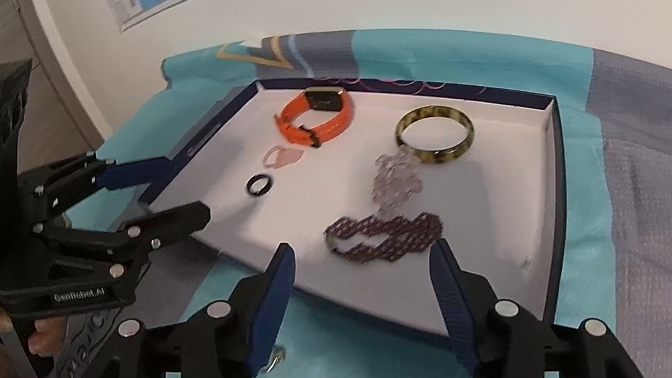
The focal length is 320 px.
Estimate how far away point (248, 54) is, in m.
0.411
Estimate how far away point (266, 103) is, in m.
0.332
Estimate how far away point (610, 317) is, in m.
0.115
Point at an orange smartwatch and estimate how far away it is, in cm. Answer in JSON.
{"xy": [328, 99], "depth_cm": 28.6}
